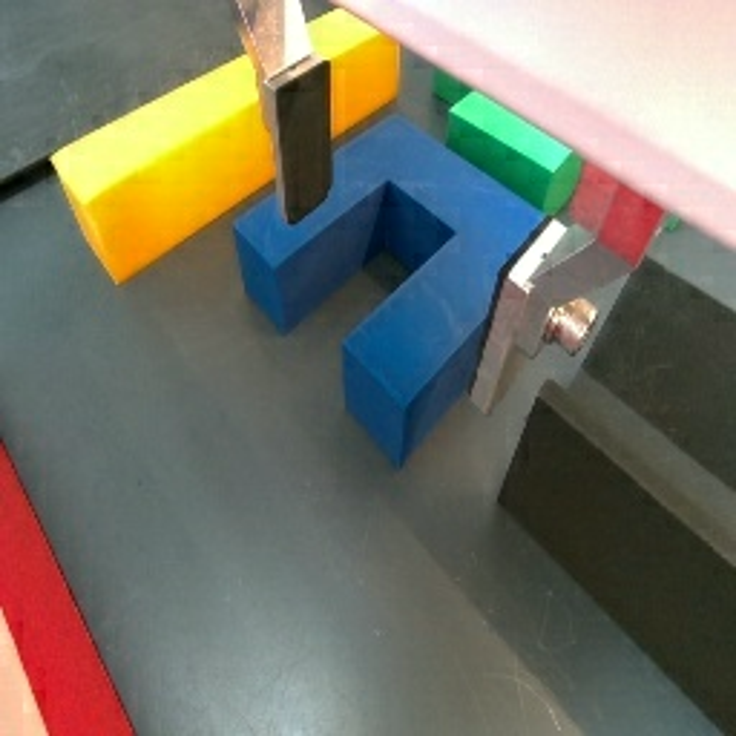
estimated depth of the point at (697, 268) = 9 inches
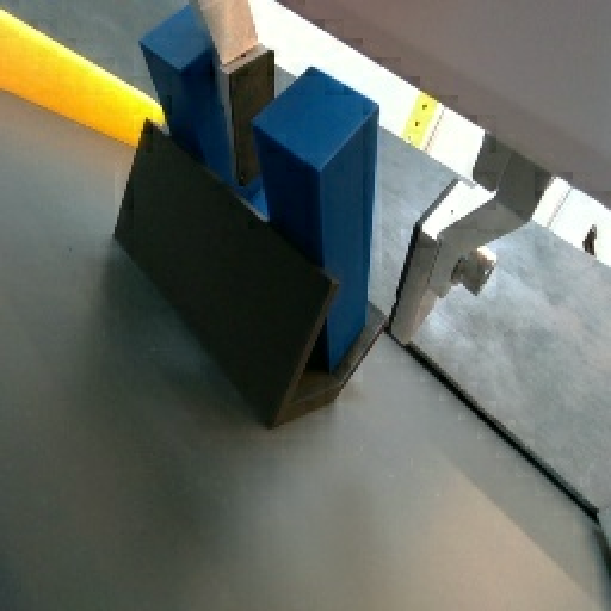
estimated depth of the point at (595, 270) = 14 inches
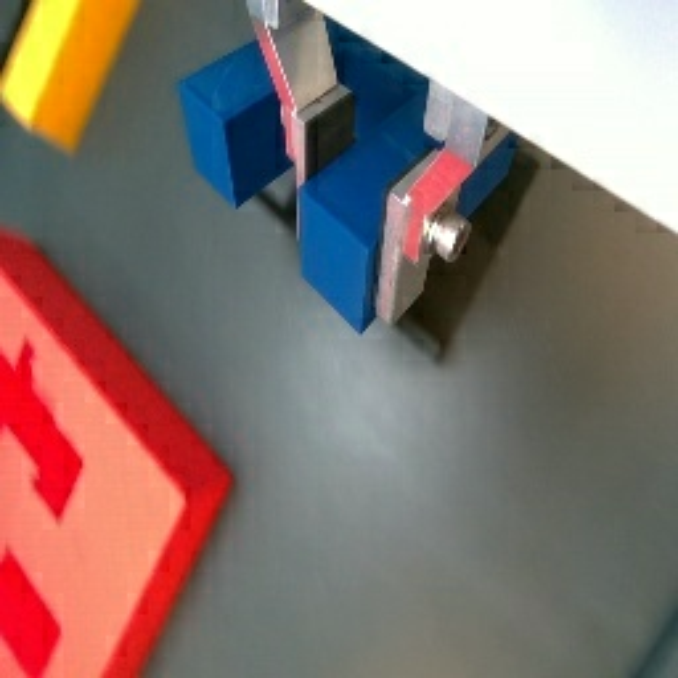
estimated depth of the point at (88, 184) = 12 inches
